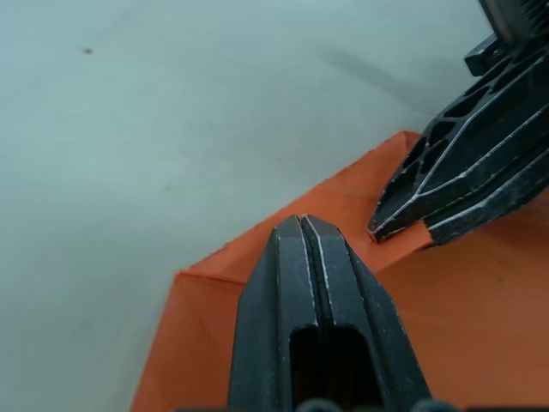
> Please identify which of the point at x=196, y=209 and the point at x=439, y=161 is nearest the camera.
The point at x=439, y=161.
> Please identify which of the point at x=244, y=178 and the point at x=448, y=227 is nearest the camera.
The point at x=448, y=227.
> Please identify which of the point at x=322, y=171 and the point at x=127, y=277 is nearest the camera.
The point at x=127, y=277.
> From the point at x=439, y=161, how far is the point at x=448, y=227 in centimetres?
1.8 cm.
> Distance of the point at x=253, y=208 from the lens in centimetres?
11.8 cm.
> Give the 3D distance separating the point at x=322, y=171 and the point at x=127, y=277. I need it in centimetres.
7.7 cm.
